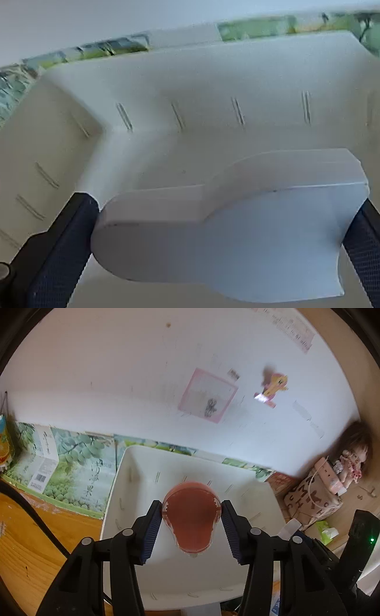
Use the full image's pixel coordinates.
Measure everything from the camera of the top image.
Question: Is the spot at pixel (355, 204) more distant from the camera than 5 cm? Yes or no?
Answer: yes

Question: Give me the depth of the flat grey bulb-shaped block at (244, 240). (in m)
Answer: 0.103 m

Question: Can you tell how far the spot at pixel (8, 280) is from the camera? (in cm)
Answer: 7.6 cm

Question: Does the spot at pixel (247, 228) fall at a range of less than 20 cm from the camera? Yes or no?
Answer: yes

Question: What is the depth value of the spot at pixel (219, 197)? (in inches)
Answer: 4.0 in

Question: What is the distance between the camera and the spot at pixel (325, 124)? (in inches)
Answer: 11.4 in

